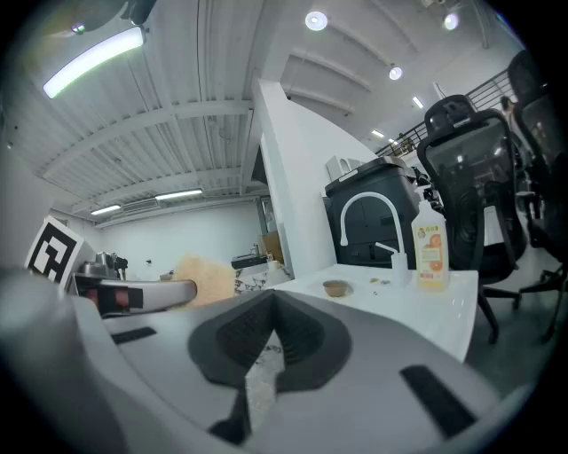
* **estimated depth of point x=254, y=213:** 156.4 in.
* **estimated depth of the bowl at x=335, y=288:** 20.1 in.
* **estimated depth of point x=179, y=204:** 137.2 in.
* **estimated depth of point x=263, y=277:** 38.9 in.
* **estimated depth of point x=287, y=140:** 35.0 in.
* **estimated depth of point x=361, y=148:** 106.4 in.
